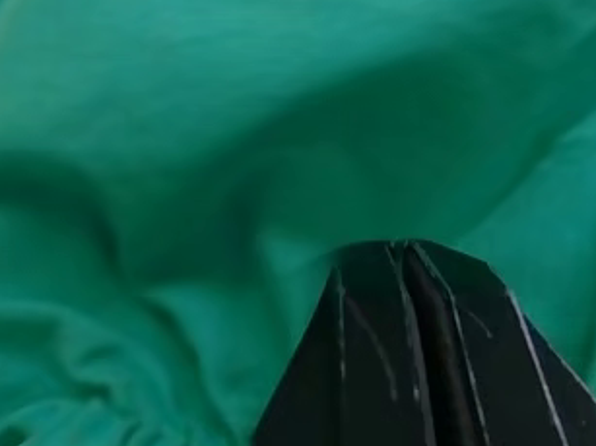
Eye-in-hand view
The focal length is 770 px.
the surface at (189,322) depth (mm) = 89
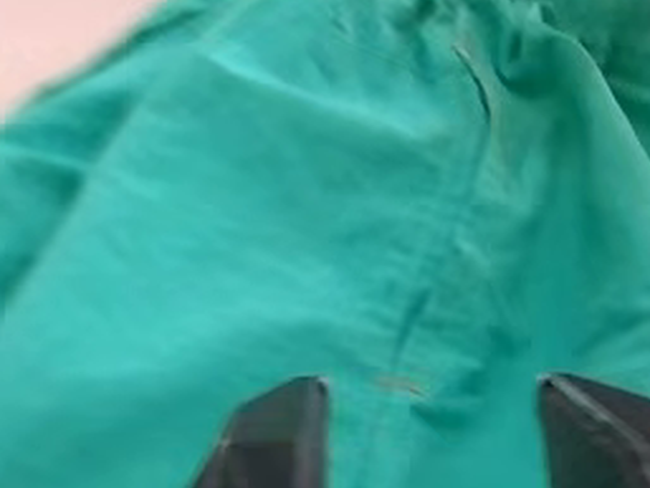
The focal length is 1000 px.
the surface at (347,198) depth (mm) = 263
